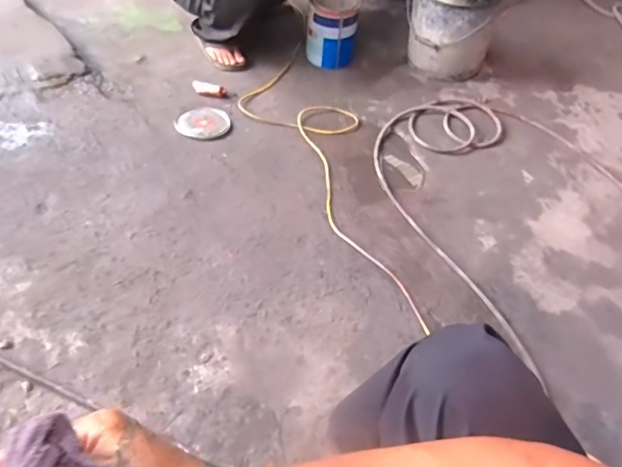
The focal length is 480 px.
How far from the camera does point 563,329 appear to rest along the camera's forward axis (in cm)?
104.7

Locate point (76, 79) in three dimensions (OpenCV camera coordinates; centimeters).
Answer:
(-70.5, -46.0, 147.4)

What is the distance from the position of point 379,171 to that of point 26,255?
0.887 m

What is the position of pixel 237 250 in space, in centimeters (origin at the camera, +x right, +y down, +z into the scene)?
(-17.0, 3.8, 112.5)

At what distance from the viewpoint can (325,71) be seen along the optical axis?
1.632m

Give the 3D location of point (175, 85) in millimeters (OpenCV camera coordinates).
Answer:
(-423, -460, 1529)

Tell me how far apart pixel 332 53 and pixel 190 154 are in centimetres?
59.1

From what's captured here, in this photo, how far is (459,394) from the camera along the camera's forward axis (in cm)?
39.7

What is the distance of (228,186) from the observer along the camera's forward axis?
1.265m

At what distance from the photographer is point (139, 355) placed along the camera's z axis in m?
0.924

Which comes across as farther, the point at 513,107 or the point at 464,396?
the point at 513,107

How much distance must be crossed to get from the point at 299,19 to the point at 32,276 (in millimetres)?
1286

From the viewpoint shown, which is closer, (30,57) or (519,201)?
(519,201)

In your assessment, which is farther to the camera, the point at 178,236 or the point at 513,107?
the point at 513,107

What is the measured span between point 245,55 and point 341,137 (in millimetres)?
462

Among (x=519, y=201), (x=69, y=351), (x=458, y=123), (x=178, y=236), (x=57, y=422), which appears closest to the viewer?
(x=57, y=422)

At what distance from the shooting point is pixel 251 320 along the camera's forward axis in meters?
0.997

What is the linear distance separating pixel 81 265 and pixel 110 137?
0.440 m

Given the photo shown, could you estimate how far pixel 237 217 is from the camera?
1.198 metres

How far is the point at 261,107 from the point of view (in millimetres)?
1488

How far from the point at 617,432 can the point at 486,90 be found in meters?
1.083

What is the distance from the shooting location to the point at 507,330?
3.416 feet

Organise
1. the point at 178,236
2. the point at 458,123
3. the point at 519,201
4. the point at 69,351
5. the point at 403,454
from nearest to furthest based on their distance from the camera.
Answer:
the point at 403,454 < the point at 69,351 < the point at 178,236 < the point at 519,201 < the point at 458,123
